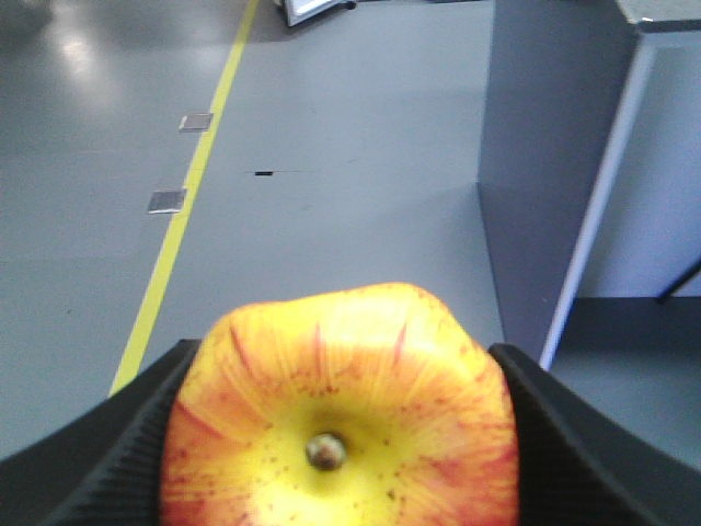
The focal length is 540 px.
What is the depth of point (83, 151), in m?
2.093
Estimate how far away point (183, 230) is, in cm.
175.3
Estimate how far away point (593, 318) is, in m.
1.385
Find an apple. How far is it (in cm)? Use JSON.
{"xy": [348, 408], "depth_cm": 9.6}
